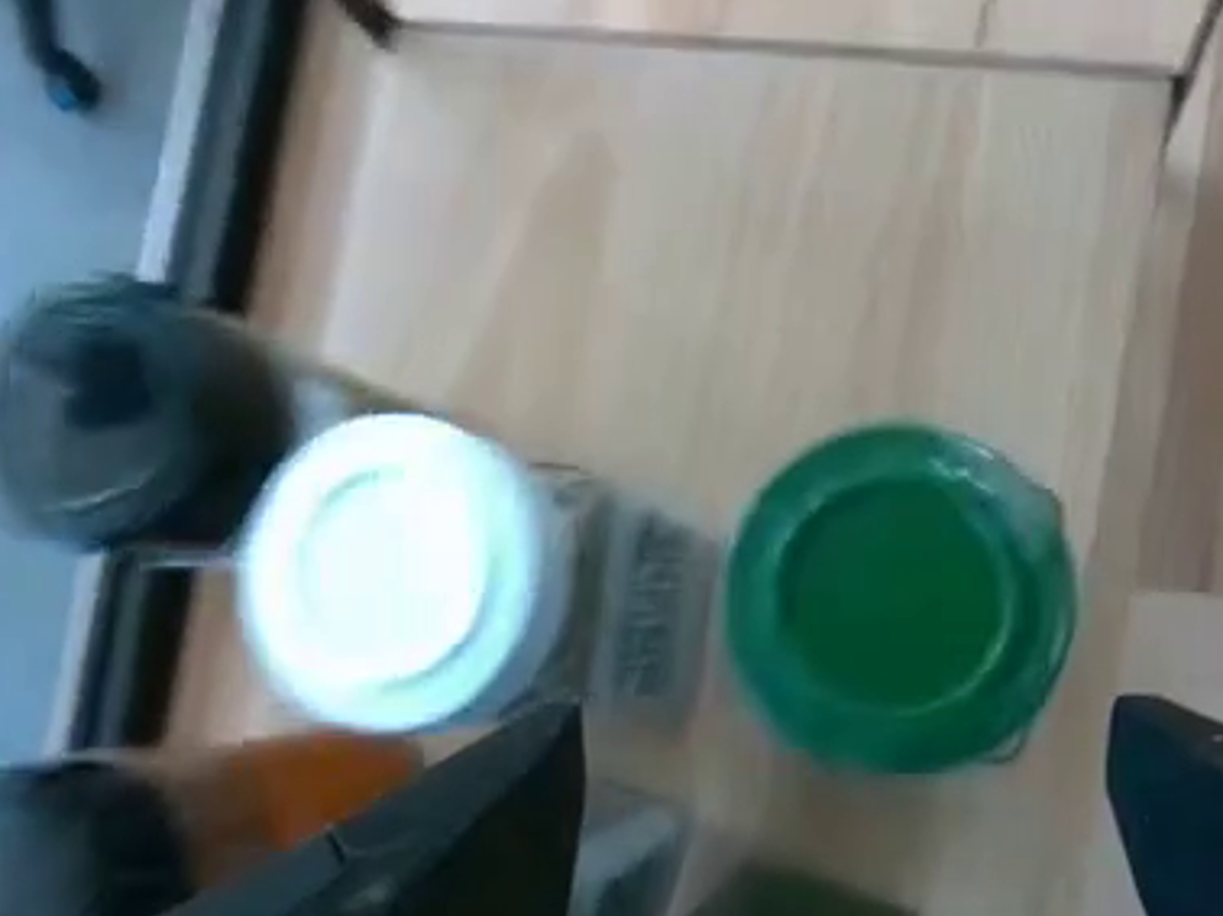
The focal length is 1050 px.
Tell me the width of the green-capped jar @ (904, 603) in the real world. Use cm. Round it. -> 4cm
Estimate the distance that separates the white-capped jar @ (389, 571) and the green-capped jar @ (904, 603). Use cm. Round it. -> 7cm
